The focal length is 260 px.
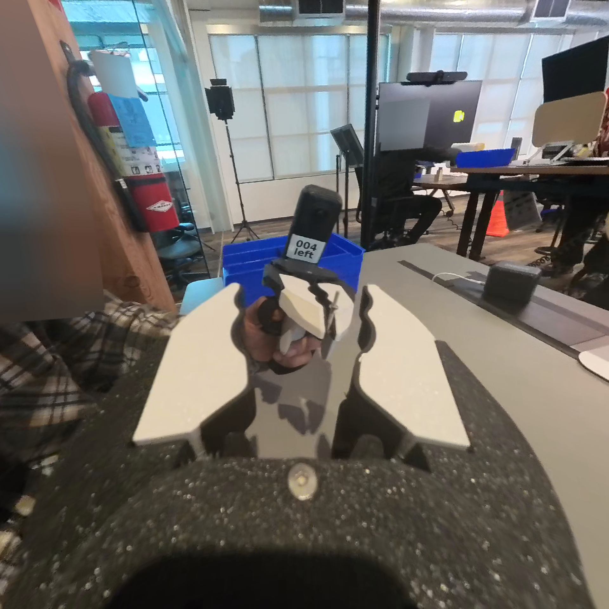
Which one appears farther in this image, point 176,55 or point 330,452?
point 176,55

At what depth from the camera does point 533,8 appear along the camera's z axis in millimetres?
3736

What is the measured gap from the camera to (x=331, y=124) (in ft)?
15.011

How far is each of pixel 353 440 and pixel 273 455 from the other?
0.088 meters

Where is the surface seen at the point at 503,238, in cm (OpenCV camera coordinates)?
(242.6, -80.3, 311.9)

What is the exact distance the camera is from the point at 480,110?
16.382 feet

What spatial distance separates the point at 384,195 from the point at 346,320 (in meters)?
2.403

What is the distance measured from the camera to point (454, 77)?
3548mm

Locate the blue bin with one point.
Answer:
[250, 263]

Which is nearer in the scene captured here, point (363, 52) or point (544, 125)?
point (544, 125)

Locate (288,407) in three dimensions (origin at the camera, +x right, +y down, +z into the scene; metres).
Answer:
(-0.020, 0.131, 0.325)

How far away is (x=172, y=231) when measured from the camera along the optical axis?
247.4cm

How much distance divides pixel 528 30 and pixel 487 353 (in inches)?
290.23

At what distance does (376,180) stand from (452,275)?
1.918 metres

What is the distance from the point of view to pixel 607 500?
0.217 m

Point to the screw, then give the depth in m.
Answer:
(333, 304), 0.174 m

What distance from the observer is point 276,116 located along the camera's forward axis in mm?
4312

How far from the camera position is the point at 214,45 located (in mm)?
3717

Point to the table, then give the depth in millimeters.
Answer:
[494,379], 339 millimeters

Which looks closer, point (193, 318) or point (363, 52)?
point (193, 318)
